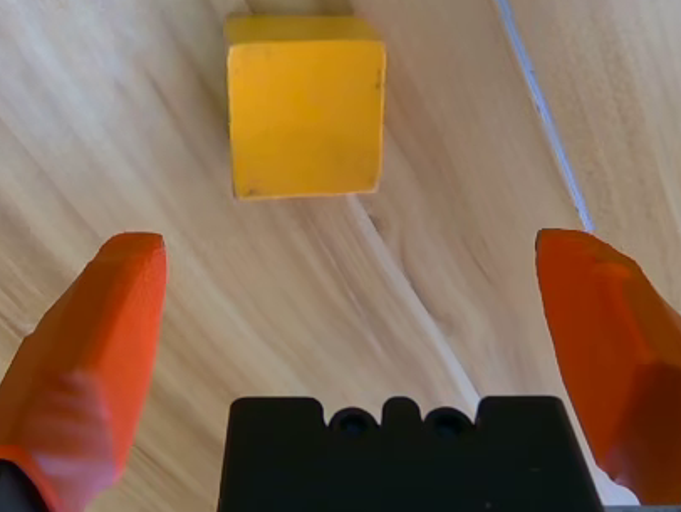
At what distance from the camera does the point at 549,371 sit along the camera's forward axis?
0.273 m

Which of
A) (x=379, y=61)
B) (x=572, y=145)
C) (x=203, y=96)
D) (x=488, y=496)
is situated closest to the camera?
(x=488, y=496)

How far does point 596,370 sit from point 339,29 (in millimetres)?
103

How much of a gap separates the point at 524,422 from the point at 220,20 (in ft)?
0.479

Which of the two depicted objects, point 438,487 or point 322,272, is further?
point 322,272

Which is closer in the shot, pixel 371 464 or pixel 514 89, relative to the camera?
pixel 371 464

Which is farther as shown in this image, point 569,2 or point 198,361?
point 198,361

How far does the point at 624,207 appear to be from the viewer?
240mm

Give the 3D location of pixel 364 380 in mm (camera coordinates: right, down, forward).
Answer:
(9, 47, 257)

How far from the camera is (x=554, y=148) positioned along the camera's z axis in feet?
0.731

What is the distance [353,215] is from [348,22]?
66 millimetres

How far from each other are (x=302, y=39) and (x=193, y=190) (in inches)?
2.79

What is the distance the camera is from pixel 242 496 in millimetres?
71

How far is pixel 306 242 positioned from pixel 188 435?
0.302 ft

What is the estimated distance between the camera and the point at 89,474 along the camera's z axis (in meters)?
0.101

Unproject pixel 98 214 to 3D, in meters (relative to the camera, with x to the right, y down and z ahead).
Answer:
(-0.076, -0.013, 0.204)

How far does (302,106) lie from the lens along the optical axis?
0.526 ft

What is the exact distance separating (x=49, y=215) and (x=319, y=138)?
3.72 inches

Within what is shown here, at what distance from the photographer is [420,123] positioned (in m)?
0.209

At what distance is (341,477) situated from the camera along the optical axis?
7.3cm

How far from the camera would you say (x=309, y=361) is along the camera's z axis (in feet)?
0.813

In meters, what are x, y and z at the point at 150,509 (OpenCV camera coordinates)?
(-0.077, 0.102, 0.270)

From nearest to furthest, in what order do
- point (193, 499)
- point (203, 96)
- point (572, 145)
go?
point (203, 96) < point (572, 145) < point (193, 499)
